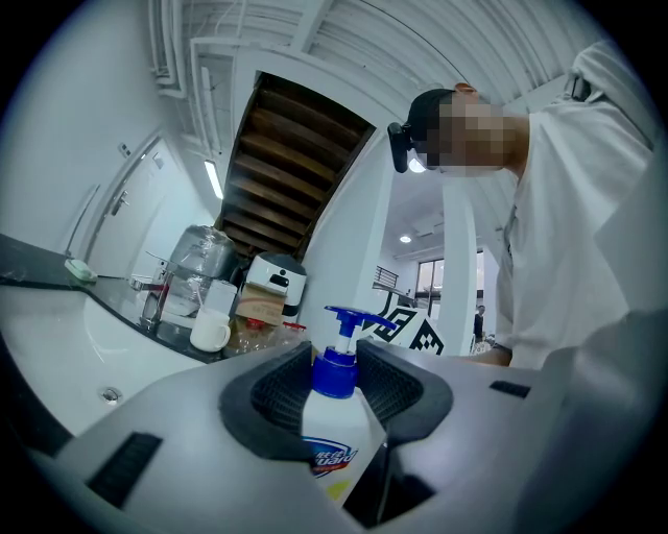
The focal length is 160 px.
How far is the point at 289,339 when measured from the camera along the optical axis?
3.265 feet

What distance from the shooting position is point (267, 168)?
5.259ft

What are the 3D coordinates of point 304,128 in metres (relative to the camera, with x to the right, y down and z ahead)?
(-0.312, -1.463, 1.344)

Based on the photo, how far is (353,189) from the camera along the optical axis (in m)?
1.60

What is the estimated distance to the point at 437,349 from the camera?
6.03 inches

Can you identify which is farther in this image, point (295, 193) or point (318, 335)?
point (295, 193)

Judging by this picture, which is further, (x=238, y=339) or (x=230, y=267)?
(x=230, y=267)

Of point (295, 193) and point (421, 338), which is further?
point (295, 193)

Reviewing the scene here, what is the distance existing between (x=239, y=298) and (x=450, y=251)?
5.871ft

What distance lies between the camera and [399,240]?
6780 mm

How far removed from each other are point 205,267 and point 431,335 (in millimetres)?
1608

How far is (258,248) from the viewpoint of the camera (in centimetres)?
235.4

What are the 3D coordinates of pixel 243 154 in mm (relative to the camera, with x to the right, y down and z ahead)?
(-1061, -1320, 1483)

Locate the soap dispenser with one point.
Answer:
(332,443)

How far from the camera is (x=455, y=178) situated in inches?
54.34

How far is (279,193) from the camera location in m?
1.86

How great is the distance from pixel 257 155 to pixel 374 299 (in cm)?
202.2

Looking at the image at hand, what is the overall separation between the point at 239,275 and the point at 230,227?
80.1cm
